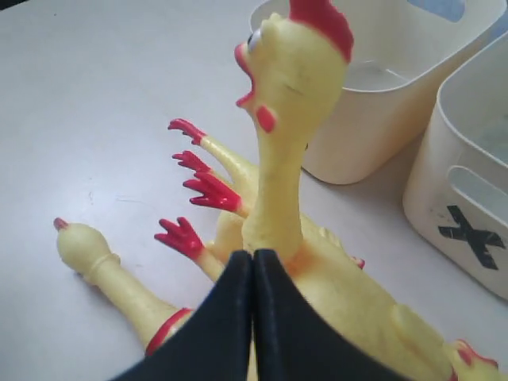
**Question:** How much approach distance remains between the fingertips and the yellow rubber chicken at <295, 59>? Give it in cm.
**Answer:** 8.4 cm

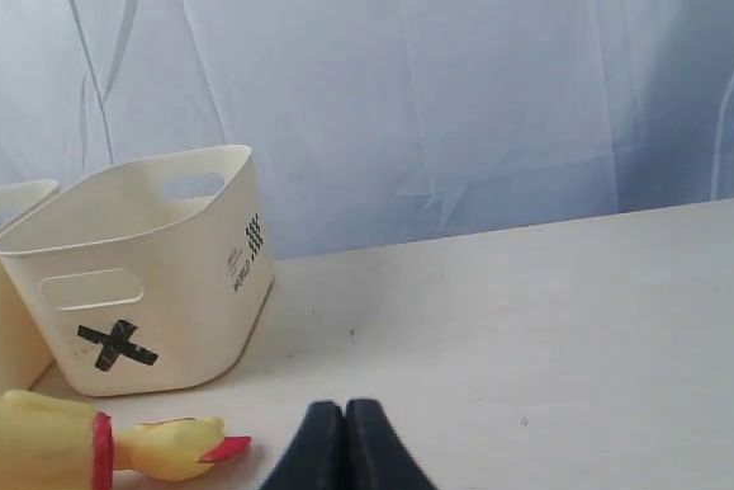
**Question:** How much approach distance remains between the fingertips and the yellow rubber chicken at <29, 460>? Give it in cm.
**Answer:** 18.8 cm

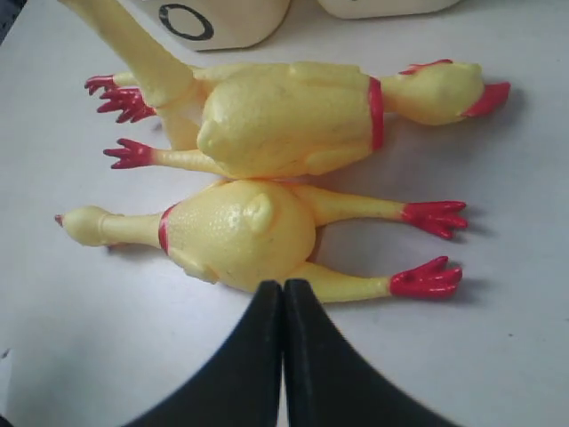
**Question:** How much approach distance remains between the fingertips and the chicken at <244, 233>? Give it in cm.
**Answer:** 15.6 cm

